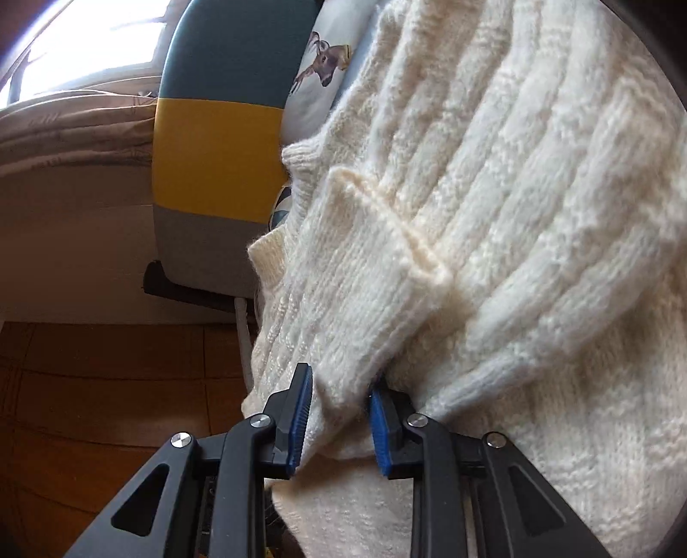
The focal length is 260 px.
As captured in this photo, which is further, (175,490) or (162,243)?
(162,243)

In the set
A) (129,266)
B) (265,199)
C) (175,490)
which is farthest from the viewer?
(129,266)

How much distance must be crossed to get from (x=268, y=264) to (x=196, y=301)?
105.2 centimetres

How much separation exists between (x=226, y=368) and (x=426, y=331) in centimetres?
150.9

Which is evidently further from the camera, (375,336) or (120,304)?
(120,304)

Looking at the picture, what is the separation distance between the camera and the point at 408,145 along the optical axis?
3.72 inches

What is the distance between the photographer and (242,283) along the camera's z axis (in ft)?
3.23

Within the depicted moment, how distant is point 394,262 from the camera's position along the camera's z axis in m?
0.09

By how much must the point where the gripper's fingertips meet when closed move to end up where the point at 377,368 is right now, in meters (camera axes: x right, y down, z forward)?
(0.014, -0.009, -0.026)

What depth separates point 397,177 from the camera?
0.11 meters

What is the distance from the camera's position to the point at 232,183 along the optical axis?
688mm

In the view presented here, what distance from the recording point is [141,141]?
597 millimetres

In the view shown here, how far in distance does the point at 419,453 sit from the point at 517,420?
3.5 cm

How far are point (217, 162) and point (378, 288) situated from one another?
75.6 centimetres

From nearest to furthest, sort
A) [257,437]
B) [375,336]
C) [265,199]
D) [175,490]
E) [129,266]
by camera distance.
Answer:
[175,490] < [257,437] < [375,336] < [265,199] < [129,266]

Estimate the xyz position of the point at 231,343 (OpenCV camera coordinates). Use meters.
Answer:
(-0.653, 0.265, 1.511)

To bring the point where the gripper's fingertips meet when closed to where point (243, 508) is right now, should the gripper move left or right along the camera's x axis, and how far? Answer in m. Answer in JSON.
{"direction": "left", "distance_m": 0.023}

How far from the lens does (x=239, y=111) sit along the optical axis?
0.54m

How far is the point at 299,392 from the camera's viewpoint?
0.317 feet

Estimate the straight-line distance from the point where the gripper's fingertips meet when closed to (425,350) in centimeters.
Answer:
5.2

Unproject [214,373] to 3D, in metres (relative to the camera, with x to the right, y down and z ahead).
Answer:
(-0.699, 0.414, 1.340)

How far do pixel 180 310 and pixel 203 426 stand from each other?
677mm

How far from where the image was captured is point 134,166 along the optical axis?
70.9 cm

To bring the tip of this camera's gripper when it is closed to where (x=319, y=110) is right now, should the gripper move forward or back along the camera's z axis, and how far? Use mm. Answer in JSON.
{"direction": "forward", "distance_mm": 286}

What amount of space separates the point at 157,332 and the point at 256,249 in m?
1.54

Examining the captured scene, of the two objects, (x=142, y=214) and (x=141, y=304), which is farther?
(x=141, y=304)

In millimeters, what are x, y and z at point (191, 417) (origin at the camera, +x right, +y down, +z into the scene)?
(-762, 610, 1122)
